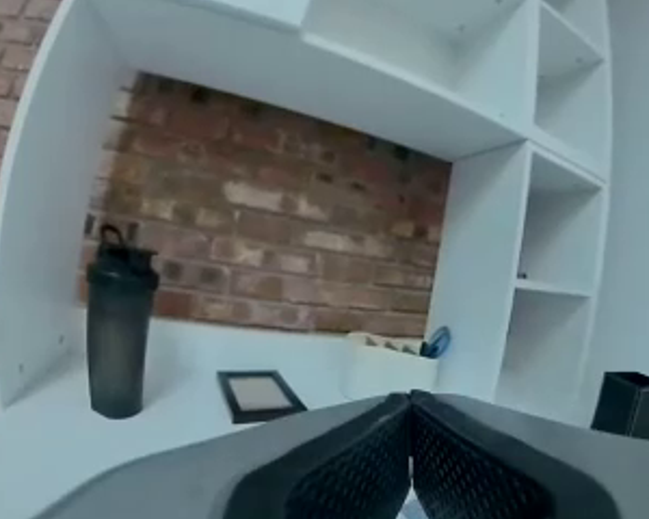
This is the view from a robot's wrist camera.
* **pixel [301, 50] camera range:** 15.0 inches
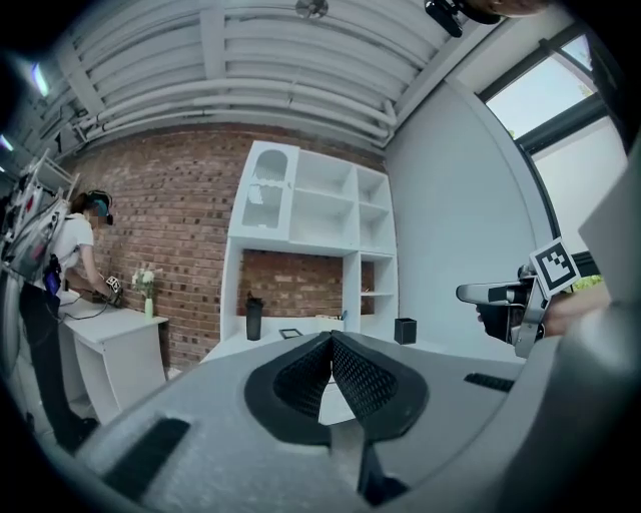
* **pixel [348, 360] camera range:** 3.2 inches
